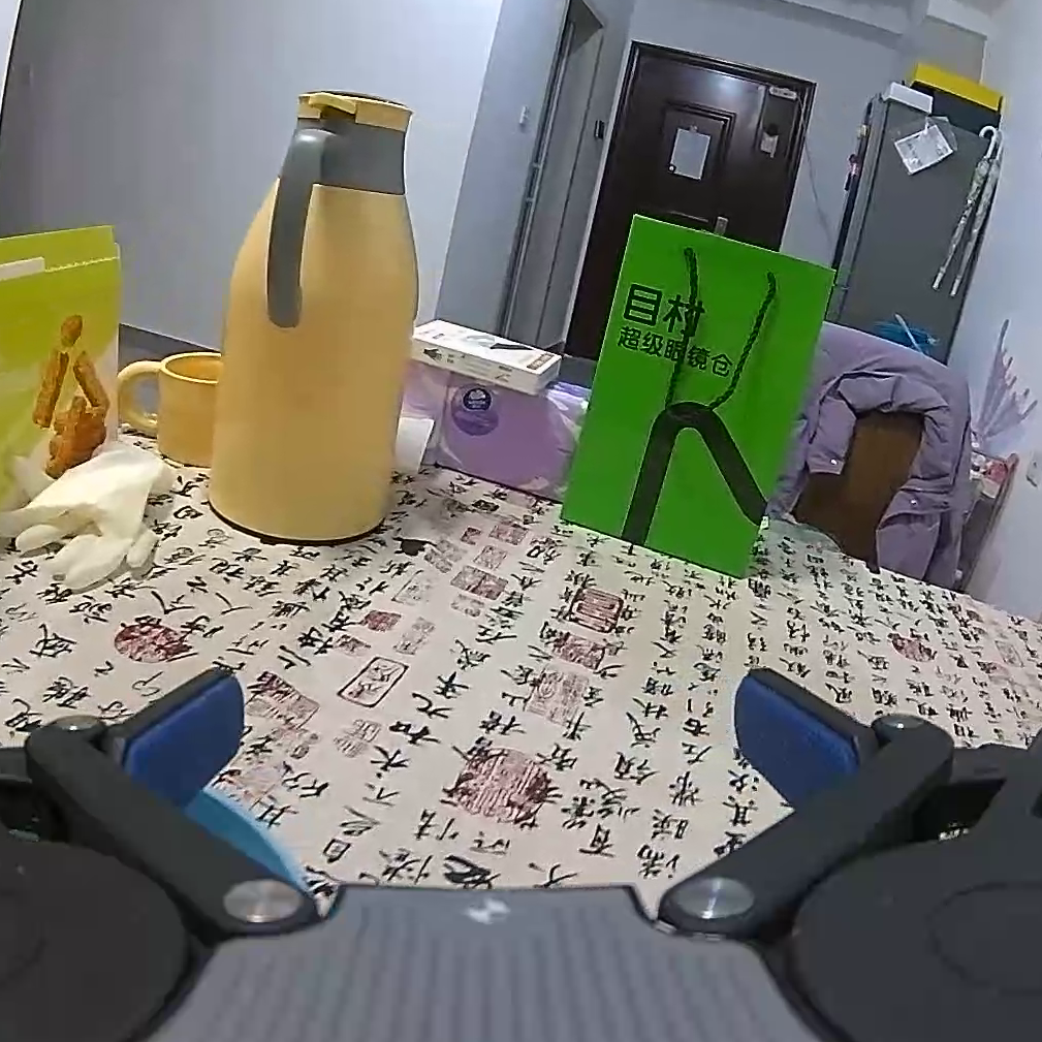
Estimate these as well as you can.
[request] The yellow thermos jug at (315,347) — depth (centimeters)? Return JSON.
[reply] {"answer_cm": 48.9}
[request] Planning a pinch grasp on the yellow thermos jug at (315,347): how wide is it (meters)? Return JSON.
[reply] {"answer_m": 0.130}
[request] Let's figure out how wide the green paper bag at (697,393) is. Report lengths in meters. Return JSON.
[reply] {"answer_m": 0.171}
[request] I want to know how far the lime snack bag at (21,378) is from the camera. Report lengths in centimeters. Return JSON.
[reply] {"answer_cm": 44.3}
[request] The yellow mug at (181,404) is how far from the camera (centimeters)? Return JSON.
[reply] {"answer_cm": 60.8}
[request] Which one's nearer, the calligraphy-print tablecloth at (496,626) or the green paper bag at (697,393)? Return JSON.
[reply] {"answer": "calligraphy-print tablecloth"}
